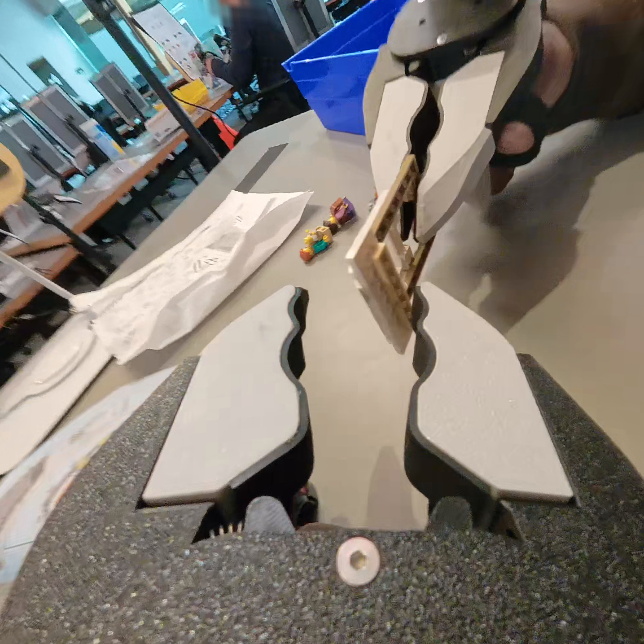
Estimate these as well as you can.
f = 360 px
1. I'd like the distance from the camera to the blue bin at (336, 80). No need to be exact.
~17 inches
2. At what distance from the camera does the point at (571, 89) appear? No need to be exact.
~8 inches
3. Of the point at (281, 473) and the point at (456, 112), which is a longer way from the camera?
the point at (456, 112)
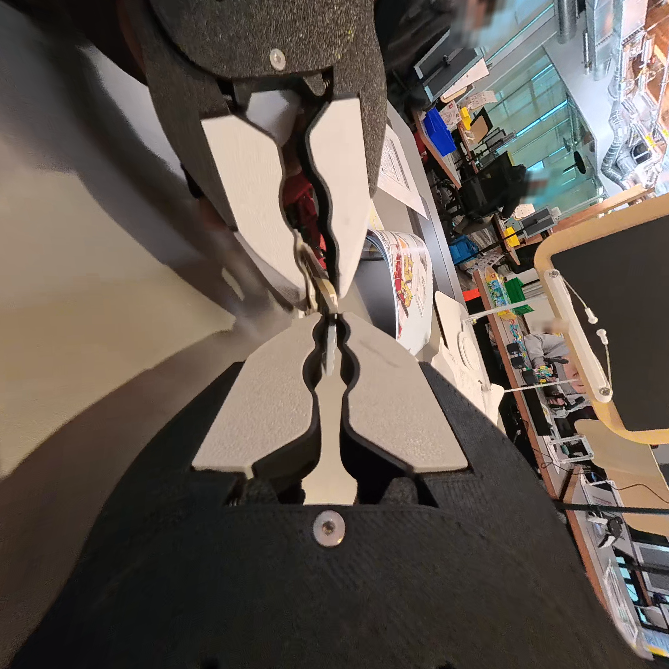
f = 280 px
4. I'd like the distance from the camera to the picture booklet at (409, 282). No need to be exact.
~13 inches
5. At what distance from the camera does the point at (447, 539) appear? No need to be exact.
~2 inches
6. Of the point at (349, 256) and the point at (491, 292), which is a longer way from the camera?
the point at (491, 292)
